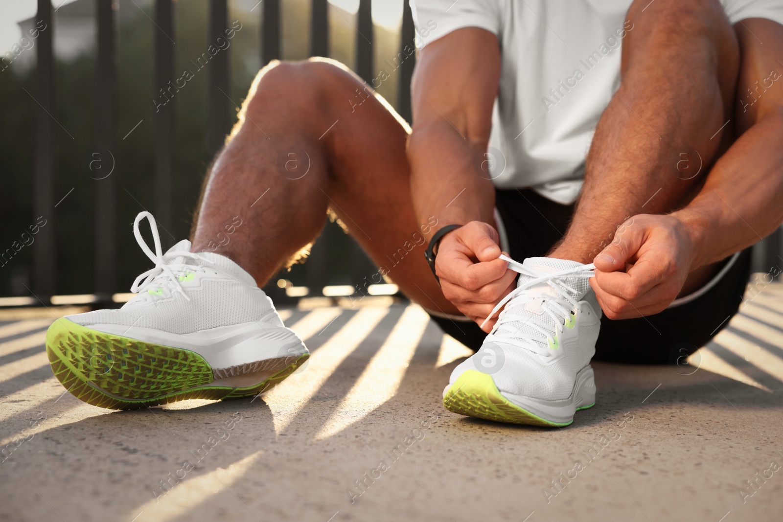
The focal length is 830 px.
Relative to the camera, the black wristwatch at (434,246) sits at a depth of 96.6 centimetres.
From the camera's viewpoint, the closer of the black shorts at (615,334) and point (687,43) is point (687,43).
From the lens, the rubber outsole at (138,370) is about 84.0 centimetres away.
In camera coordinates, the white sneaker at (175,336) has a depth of 86.0 centimetres.
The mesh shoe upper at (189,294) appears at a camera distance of 89.4 centimetres.
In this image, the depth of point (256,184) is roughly 99.5 centimetres.
